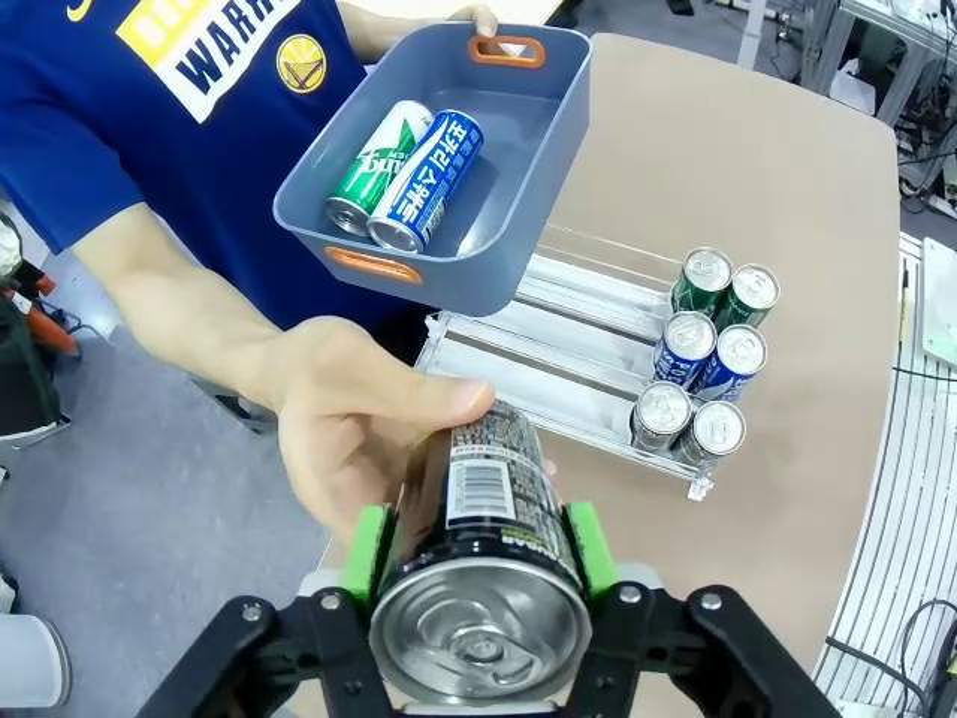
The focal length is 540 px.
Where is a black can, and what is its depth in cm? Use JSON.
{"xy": [480, 617], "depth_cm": 10.2}
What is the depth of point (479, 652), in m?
0.105
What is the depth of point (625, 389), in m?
0.621
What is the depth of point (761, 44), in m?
2.000
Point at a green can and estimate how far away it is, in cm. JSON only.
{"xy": [350, 205], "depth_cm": 42.1}
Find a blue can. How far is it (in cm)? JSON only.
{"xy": [410, 210], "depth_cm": 40.8}
